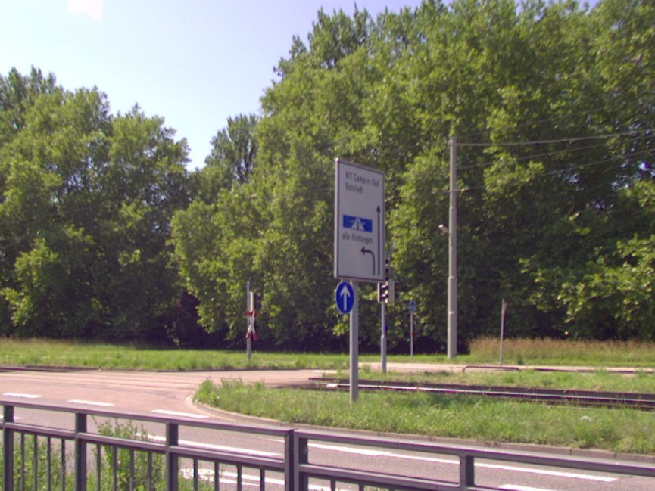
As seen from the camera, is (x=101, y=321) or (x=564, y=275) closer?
(x=564, y=275)

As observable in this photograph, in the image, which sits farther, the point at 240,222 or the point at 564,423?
the point at 240,222

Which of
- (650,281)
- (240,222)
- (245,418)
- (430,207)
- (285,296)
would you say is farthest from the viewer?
(240,222)

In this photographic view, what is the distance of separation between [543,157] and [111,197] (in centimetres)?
3733

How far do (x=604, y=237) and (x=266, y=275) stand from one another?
65.1 feet

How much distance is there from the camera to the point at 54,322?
6113 cm

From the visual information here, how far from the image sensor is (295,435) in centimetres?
1232

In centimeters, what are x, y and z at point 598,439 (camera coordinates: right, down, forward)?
(360, 254, 1039)

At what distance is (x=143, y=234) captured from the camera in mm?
62706

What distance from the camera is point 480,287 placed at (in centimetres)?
4412

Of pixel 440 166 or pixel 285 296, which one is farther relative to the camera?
pixel 285 296

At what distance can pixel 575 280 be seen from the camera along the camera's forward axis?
3992 cm

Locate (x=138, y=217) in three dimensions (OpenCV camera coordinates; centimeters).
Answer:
(-1590, -230, 6274)

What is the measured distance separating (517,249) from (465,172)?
209 inches

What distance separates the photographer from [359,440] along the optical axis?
465 inches

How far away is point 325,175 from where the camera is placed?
49.6 meters

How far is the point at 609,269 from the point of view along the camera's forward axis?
4140 cm

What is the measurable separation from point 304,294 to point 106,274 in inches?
884

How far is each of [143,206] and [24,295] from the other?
12.6 metres

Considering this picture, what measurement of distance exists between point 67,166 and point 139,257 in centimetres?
1270

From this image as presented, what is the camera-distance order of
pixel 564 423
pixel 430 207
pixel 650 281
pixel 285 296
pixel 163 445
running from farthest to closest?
pixel 285 296
pixel 430 207
pixel 650 281
pixel 564 423
pixel 163 445

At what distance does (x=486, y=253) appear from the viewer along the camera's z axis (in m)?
44.8

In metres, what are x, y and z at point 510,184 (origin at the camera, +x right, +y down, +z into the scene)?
(9.43, -3.02, 41.29)
